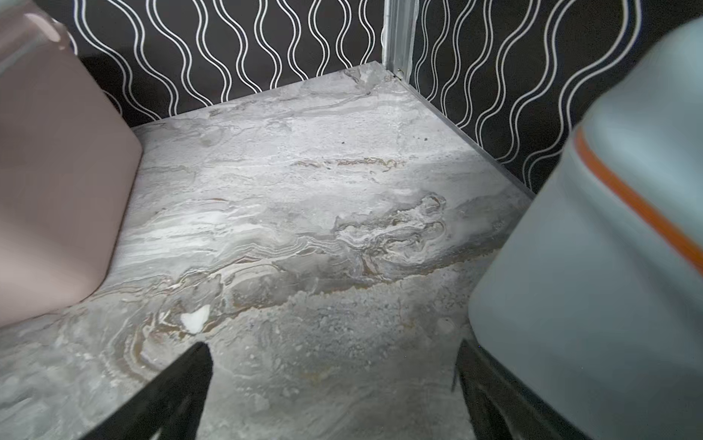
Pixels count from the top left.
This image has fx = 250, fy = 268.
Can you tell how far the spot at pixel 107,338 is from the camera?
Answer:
17.5 cm
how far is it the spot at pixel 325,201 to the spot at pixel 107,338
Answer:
19.5 cm
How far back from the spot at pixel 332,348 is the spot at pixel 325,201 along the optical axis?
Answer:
8.1 cm
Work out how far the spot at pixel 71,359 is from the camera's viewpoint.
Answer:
16.8 cm
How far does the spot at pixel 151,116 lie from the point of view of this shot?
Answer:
36.6 cm
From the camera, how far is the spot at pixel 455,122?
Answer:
36.0 cm
